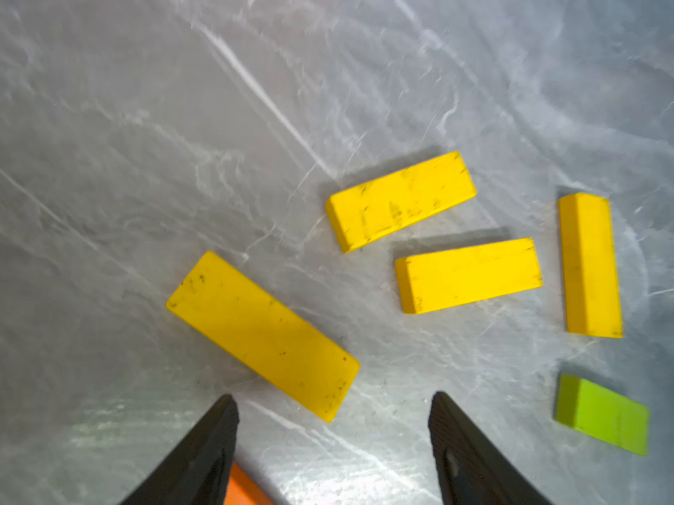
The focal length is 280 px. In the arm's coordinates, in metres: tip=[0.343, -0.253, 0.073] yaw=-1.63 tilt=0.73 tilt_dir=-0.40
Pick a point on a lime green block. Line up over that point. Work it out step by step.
Lime green block: at (595, 411)
Going straight down, the gripper lands at: (311, 380)
Error right in the picture ≈ 0.177 m
Error up in the picture ≈ -0.027 m
Picture right, in the arm's axes = (cos(yaw), sin(yaw)) = (cos(-1.63), sin(-1.63)) = (-0.059, -0.998)
Picture up, in the arm's axes = (-sin(yaw), cos(yaw)) = (0.998, -0.059)
Move = error right × picture right + error up × picture up = 0.177 × (-0.059, -0.998) + (-0.027) × (0.998, -0.059) = (-0.037, -0.175) m
Target = tip + move = (0.343, -0.253) + (-0.037, -0.175) = (0.306, -0.428) m
Distance to move = √((-0.037)² + (-0.175)²) = 0.179 m
Lined up before the move (within 0.02 m)? 0.179 ≥ 0.02, so no
